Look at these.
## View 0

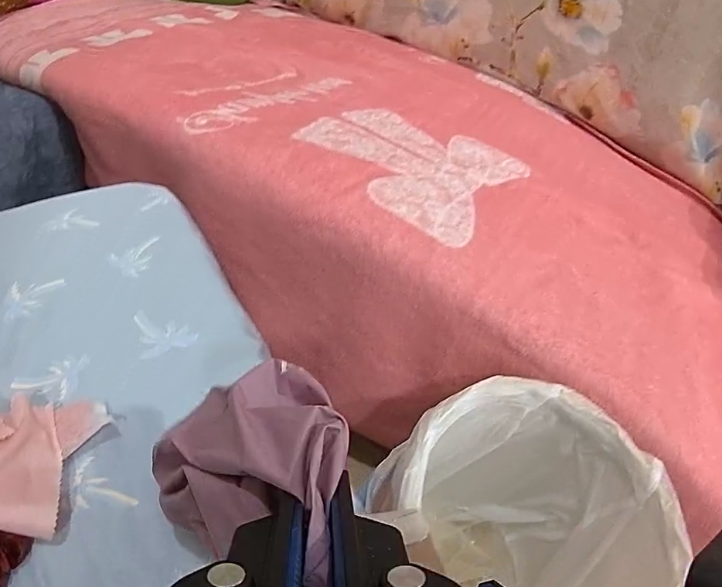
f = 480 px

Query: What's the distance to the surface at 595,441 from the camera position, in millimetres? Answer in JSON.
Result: {"estimate_mm": 355}
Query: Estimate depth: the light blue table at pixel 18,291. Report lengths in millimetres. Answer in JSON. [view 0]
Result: {"estimate_mm": 305}
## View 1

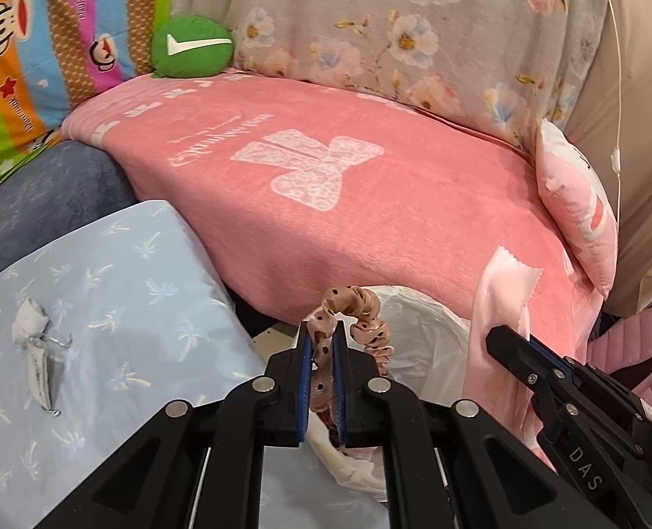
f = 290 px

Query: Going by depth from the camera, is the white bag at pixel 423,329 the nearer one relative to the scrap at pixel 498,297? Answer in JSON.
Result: {"estimate": false}
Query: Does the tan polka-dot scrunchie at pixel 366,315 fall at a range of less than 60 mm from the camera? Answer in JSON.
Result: {"estimate": false}
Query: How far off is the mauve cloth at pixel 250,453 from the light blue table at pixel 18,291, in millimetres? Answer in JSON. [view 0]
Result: {"estimate_mm": 315}
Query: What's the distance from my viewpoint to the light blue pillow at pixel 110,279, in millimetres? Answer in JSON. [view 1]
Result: {"estimate_mm": 313}
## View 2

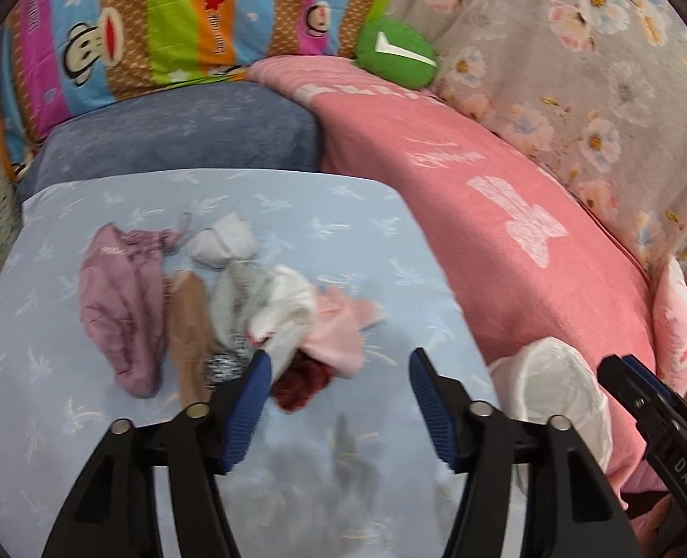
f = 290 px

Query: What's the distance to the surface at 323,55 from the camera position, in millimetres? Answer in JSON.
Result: {"estimate_mm": 847}
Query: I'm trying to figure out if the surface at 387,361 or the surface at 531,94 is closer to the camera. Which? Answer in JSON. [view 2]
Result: {"estimate": "surface at 387,361"}
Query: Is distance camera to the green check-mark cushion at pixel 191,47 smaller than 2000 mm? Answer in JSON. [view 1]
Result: {"estimate": true}
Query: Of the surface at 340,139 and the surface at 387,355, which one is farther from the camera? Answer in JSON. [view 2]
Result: {"estimate": "surface at 340,139"}
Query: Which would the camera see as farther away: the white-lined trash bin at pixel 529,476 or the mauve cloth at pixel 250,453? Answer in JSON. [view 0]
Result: {"estimate": "white-lined trash bin"}
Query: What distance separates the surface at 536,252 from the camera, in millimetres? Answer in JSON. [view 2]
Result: {"estimate_mm": 412}
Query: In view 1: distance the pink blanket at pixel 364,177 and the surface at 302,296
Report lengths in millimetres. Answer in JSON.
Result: {"estimate_mm": 230}
